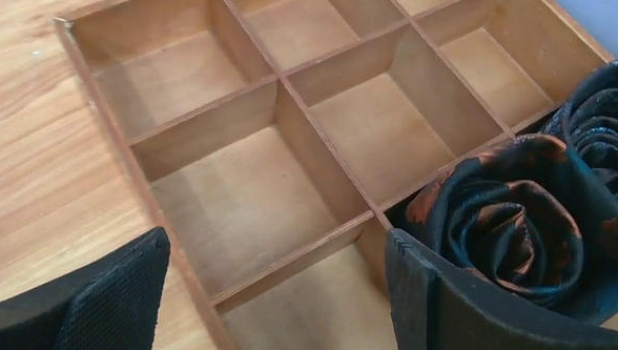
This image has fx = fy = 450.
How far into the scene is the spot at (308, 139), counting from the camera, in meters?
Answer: 0.232 m
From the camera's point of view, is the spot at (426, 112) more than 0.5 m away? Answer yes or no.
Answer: no
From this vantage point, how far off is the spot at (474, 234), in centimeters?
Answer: 20.2 cm
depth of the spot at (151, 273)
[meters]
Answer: 0.130 m
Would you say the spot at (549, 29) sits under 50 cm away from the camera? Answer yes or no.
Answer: yes
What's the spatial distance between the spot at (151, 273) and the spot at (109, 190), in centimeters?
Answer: 13.4 cm
